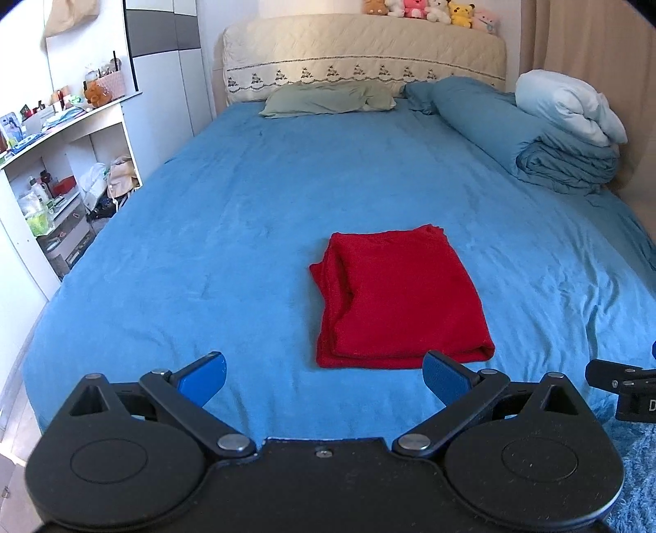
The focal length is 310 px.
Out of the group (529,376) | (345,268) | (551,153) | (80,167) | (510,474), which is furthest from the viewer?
(80,167)

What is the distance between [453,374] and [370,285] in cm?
36.1

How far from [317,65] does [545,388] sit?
6.513ft

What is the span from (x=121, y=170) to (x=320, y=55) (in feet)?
4.321

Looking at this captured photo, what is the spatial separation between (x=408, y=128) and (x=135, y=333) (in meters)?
1.200

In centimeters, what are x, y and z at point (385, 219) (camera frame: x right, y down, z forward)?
(12.8, -14.1, 61.8)

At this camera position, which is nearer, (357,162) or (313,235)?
(313,235)

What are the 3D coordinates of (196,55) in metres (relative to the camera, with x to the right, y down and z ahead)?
(-0.815, -1.468, 1.395)

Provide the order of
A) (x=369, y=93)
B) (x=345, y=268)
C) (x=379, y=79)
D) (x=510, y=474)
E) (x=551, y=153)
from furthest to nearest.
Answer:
(x=379, y=79) > (x=369, y=93) > (x=551, y=153) > (x=345, y=268) > (x=510, y=474)

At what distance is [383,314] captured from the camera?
1.404ft

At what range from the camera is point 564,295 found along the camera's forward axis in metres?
0.448

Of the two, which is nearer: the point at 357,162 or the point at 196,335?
the point at 196,335

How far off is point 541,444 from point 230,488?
0.224ft

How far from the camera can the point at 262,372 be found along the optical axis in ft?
1.224

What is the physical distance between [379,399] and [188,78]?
1902 millimetres

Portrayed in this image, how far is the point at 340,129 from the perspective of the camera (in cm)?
111.8

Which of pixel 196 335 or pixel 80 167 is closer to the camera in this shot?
pixel 196 335

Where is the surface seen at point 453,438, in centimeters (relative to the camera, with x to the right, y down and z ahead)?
(3.2, 3.7, 6.3)

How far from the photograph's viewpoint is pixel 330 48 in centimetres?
143.4

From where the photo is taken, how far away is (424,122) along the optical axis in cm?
119.5

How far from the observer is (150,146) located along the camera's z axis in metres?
1.055

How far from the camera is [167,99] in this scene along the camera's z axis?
1.167 m

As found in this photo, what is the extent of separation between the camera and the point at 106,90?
74.9cm
